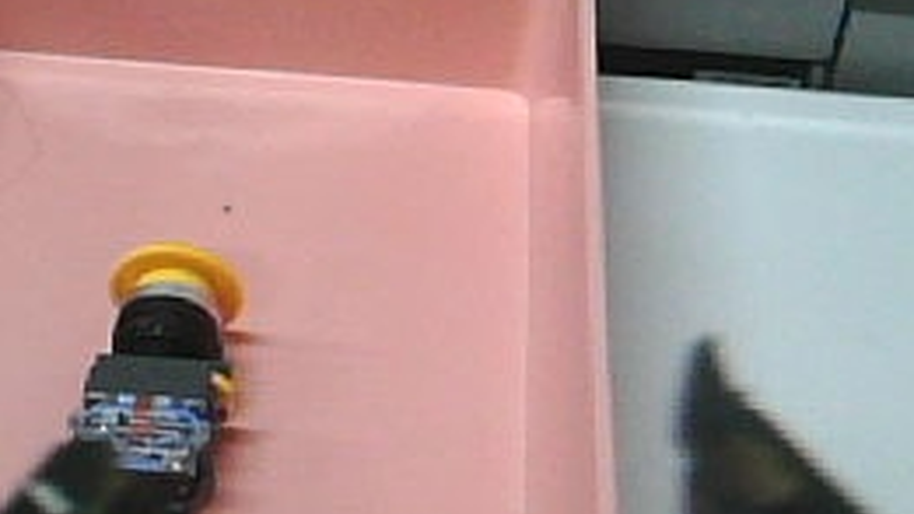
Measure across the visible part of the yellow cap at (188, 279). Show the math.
Actual span ≈ 3.5 cm
Endpoints: (118, 266), (238, 289)
Apparent span = √((238 − 118)² + (289 − 266)²) = 122 px
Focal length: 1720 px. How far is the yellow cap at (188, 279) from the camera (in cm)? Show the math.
Depth = focal length × actual span ÷ apparent span = 1720 × 3.5 ÷ 122 = 49.3 cm
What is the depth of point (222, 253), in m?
0.538
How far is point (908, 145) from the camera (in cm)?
60.2
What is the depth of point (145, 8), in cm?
59.6
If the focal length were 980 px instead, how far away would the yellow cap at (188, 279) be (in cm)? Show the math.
Depth = focal length × actual span ÷ apparent span = 980 × 3.5 ÷ 122 = 28.1 cm
